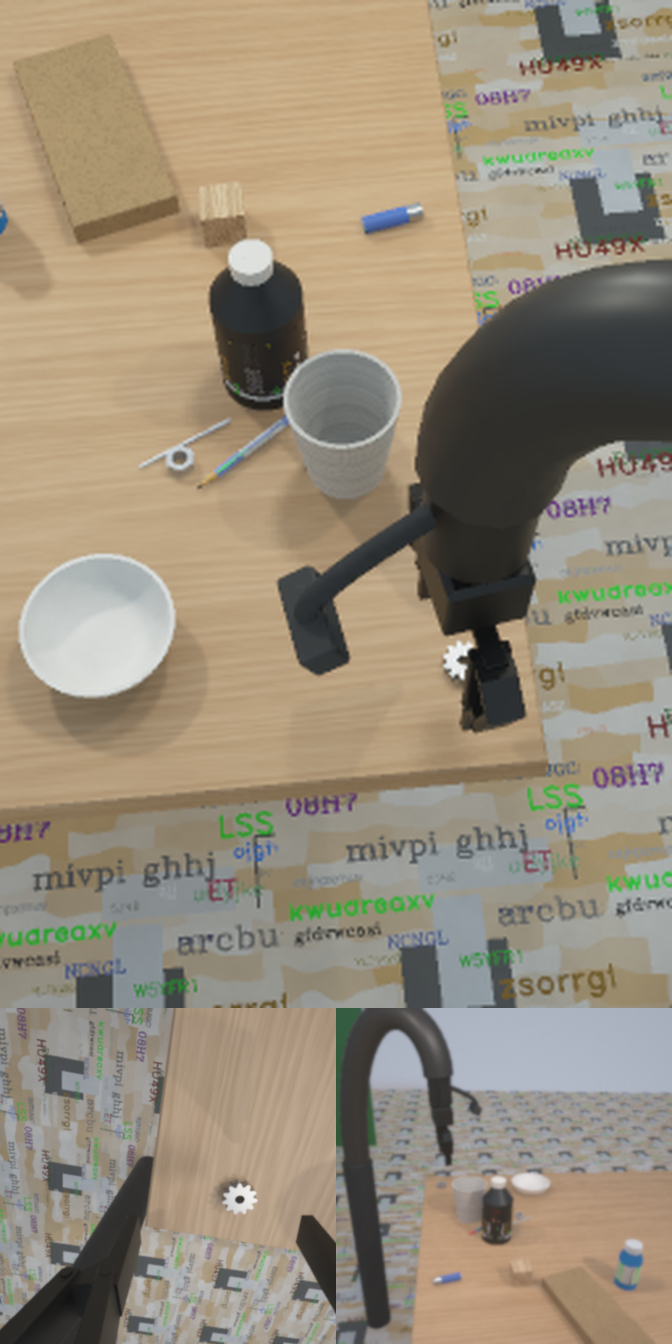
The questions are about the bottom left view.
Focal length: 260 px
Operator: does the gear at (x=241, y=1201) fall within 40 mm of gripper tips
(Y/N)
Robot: N.
